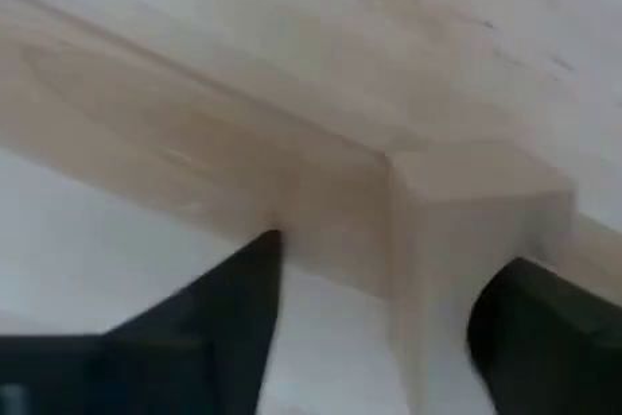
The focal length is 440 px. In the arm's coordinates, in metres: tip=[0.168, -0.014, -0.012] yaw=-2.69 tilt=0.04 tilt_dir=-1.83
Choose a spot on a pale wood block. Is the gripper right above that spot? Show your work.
Pale wood block: at (470, 243)
Going straight down, the gripper lands at: (368, 238)
Offset right in the image ≈ 0.014 m
Offset up in the image ≈ 0.015 m
Image right, in the arm's axes = (cos(yaw), sin(yaw)) = (cos(-2.69), sin(-2.69)) = (-0.900, -0.436)
Image up, in the arm's axes = (-sin(yaw), cos(yaw)) = (0.436, -0.900)
Move = offset right × image right + offset up × image up = 0.014 × (-0.900, -0.436) + 0.015 × (0.436, -0.900) = (-0.006, -0.020) m
New position = tip + move = (0.168, -0.014) + (-0.006, -0.020) = (0.162, -0.034) m
Length of the move = √((-0.006)² + (-0.020)²) = 0.021 m
Lined up (within 0.02 m)? 0.021 ≥ 0.02, so no
